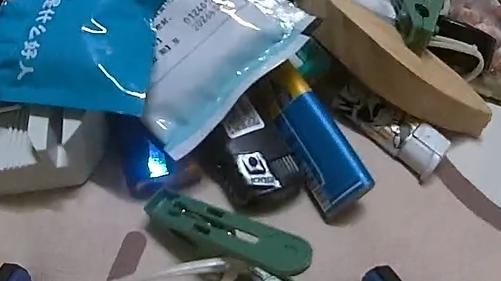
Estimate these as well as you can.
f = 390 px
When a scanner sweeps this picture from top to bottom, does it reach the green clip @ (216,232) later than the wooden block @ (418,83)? Yes.
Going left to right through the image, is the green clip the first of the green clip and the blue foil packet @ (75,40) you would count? No.
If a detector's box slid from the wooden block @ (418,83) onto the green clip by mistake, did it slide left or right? Left.
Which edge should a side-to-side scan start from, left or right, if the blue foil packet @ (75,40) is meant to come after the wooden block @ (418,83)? Right.
